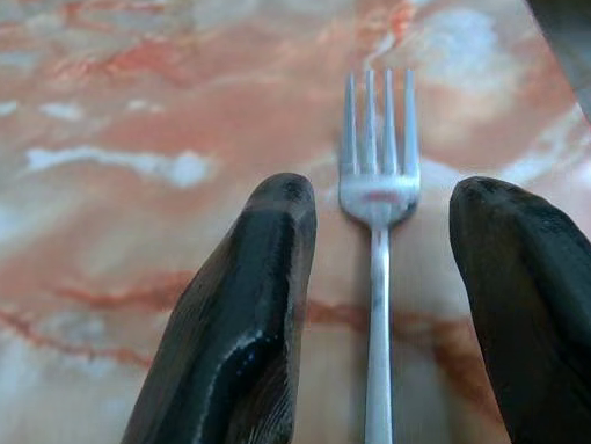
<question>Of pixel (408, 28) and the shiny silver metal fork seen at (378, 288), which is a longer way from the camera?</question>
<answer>Pixel (408, 28) is further away.</answer>
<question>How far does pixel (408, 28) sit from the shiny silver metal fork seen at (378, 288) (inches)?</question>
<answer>They're about 4.9 in apart.</answer>
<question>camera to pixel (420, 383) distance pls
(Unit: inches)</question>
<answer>Around 4.0 in.</answer>
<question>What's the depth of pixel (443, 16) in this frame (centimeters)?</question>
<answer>I'd say 19.1 cm.</answer>
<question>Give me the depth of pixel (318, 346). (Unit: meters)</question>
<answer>Looks like 0.110 m.</answer>
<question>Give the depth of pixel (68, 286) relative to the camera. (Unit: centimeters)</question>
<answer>13.5 cm from the camera.</answer>
